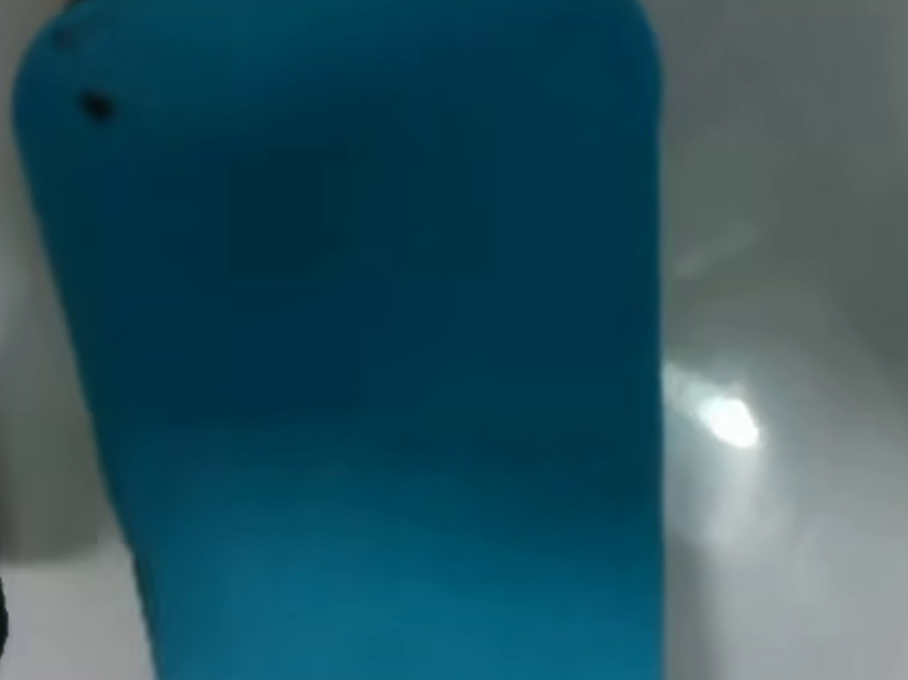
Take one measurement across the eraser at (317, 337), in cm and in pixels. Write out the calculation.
Real size: about 5.1 cm
Opposite edges: (73, 340), (658, 335)
Size in the image = sqrt((658 - 73)^2 + (340 - 335)^2) = 585 px
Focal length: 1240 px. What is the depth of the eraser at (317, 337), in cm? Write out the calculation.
Distance from the camera = focal length * real size / size in the image = 1240 * 5.1 / 585 = 10.8 cm
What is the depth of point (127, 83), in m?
0.10
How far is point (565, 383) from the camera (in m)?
0.11
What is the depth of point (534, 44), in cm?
10.2
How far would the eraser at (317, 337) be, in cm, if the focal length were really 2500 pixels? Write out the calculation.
Distance from the camera = focal length * real size / size in the image = 2500 * 5.1 / 585 = 21.8 cm
